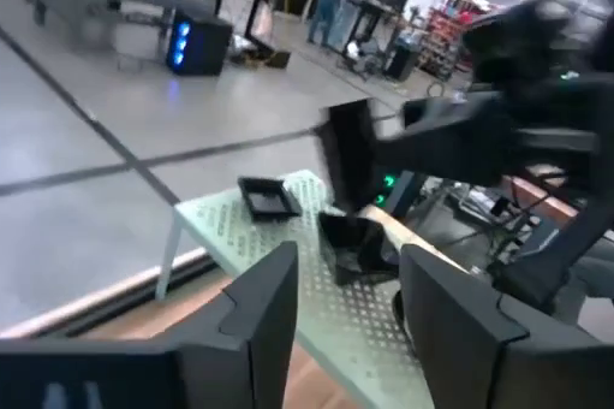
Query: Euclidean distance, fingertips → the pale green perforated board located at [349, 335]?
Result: I'd put it at 266 mm.
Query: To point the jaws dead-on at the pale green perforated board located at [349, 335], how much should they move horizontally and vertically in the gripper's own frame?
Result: You'd move 15 mm to the right and 184 mm down.
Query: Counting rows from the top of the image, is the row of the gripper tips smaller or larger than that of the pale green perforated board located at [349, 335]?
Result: The row number is smaller for the gripper tips.
